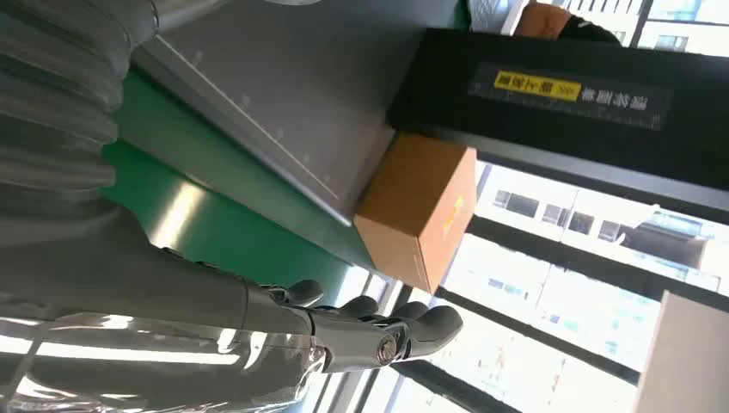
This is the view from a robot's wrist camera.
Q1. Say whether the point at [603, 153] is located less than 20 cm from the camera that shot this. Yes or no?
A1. no

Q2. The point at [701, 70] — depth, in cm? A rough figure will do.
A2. 37 cm

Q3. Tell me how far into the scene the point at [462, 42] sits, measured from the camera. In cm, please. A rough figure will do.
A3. 49 cm

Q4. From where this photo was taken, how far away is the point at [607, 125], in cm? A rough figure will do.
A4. 39 cm

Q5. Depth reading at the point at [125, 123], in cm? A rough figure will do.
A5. 26 cm

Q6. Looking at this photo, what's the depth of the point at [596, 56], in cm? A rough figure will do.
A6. 41 cm

